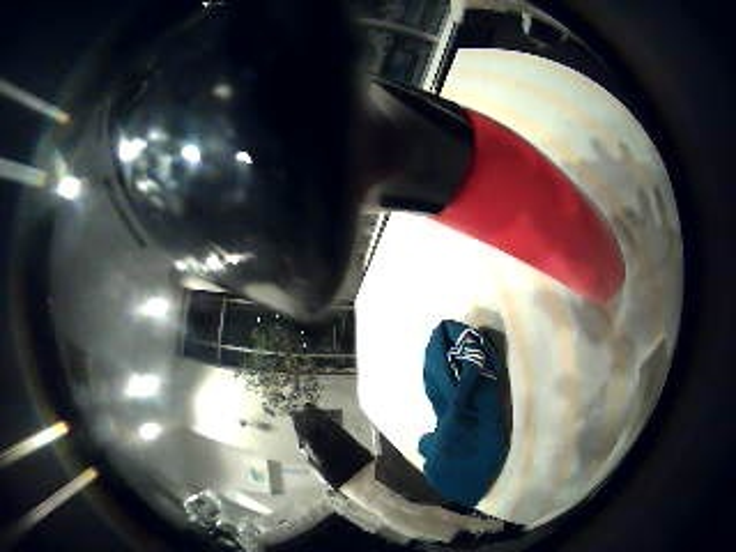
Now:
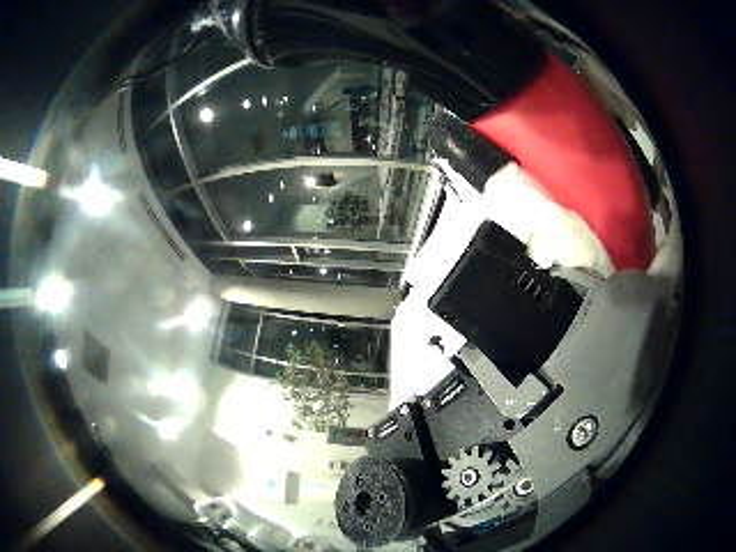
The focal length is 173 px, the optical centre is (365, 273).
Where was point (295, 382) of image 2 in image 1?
[263, 369]
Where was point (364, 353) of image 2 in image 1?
[330, 334]
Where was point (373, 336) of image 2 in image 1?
[338, 318]
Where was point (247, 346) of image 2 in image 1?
[211, 335]
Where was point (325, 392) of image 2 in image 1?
[293, 376]
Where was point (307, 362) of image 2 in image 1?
[273, 348]
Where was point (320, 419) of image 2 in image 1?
[292, 404]
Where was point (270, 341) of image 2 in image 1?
[234, 329]
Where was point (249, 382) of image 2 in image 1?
[217, 373]
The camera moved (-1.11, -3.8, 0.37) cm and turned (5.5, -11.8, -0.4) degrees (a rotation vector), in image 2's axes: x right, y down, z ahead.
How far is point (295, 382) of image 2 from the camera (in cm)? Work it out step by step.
Same point in image 1: (263, 369)
Lens distortion: too large to triangulate
Depth by eye: about 206.4 cm
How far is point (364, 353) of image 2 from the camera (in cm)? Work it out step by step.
Same point in image 1: (330, 334)
Lens distortion: small
With the camera's turn undone = (330, 334) rotated by (-5.5, 11.8, 0.4) degrees = (365, 352)
Disparity in x = 365 - 364 = 1 px, too small to triangulate
Depth by eye: about 382.9 cm
